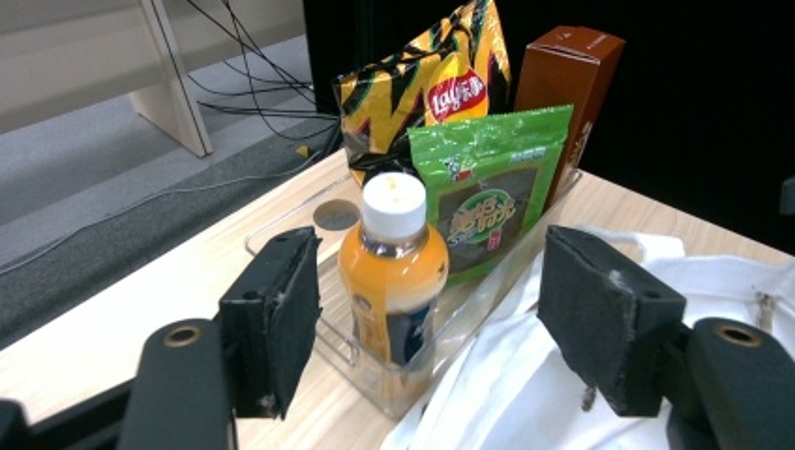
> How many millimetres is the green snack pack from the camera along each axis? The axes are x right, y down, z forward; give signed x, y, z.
58, -45, 272
